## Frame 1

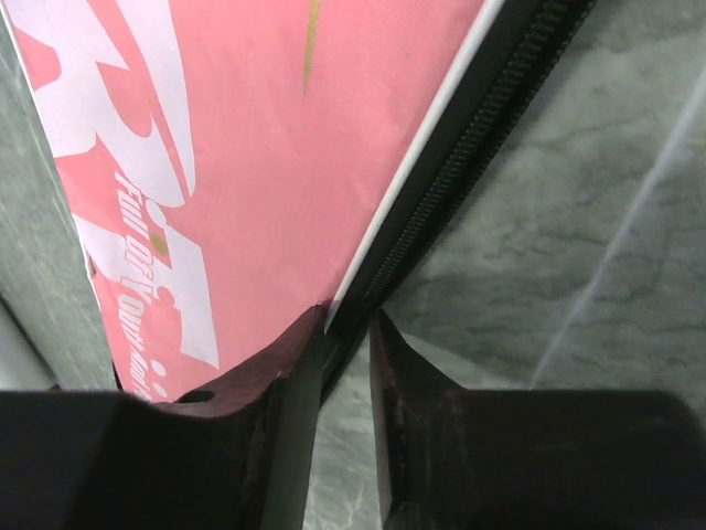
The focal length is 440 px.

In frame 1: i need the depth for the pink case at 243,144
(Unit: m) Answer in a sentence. Looking through the camera, the pink case at 243,144 is about 0.136 m away.
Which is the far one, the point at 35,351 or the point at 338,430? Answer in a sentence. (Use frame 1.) For the point at 35,351 versus the point at 338,430, the deeper object is the point at 35,351.
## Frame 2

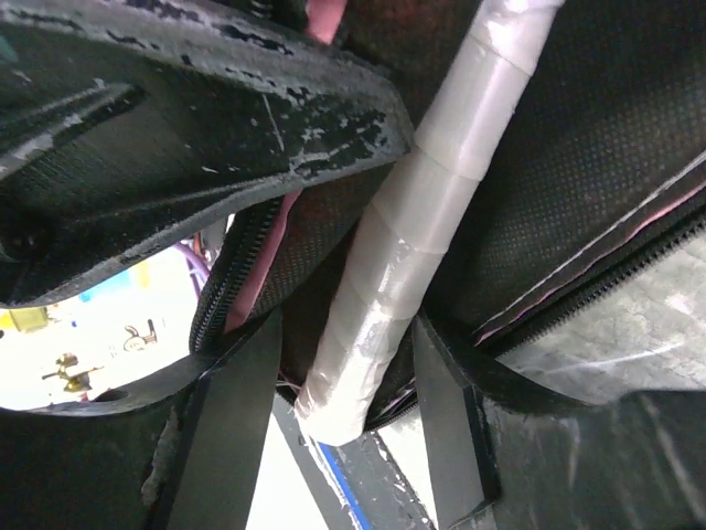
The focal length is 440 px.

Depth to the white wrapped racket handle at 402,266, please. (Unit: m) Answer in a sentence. From the lens, the white wrapped racket handle at 402,266 is about 0.115 m away.
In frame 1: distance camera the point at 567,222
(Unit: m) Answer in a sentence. Along the camera's viewing axis, the point at 567,222 is 0.101 m out.
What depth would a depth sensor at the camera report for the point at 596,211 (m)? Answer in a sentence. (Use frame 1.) In camera coordinates, the point at 596,211 has a depth of 0.096 m.
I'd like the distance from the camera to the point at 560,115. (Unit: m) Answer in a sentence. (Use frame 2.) The scene depth at the point at 560,115 is 0.097 m.
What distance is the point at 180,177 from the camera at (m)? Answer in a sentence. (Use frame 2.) The point at 180,177 appears at a camera distance of 0.068 m.
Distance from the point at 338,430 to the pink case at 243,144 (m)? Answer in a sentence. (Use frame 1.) The 3D distance between the pink case at 243,144 and the point at 338,430 comes to 0.141 m.
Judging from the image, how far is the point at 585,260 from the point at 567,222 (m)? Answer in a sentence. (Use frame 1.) The point at 567,222 lies at a distance from the point at 585,260 of about 0.010 m.
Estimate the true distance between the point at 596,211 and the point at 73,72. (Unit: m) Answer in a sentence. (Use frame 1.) The estimated distance from the point at 73,72 to the point at 596,211 is 0.189 m.
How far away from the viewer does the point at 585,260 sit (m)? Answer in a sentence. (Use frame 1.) Measured from the camera, the point at 585,260 is 0.103 m away.
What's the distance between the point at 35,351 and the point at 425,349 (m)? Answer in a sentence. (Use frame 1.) The segment joining the point at 35,351 and the point at 425,349 has a length of 0.622 m.
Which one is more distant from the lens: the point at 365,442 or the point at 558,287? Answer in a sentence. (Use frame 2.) Between the point at 558,287 and the point at 365,442, the one that lies farther from the camera is the point at 365,442.
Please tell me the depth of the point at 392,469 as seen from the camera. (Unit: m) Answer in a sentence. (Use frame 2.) The distance from the camera to the point at 392,469 is 0.197 m.
